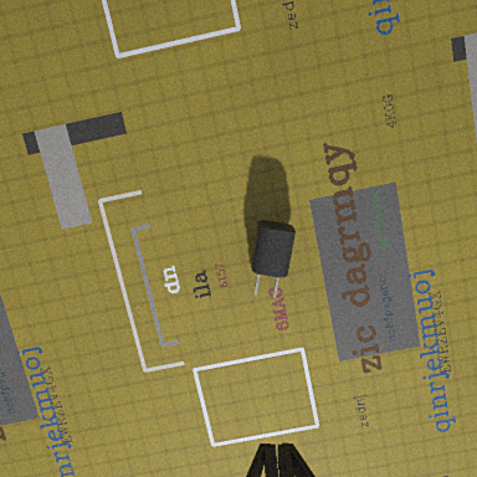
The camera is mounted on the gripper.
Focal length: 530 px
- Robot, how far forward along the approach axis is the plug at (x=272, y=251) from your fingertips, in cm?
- About 16.9 cm along the axis.
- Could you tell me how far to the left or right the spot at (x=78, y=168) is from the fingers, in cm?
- 11.8 cm to the left, approximately.
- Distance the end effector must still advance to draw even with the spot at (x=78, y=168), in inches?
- Roughly 7.9 in ahead of the tips.
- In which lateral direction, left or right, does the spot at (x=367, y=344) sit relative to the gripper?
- From what I can see, right.
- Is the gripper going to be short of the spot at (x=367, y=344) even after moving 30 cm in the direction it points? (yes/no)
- No
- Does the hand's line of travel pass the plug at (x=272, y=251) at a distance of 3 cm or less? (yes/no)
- Yes
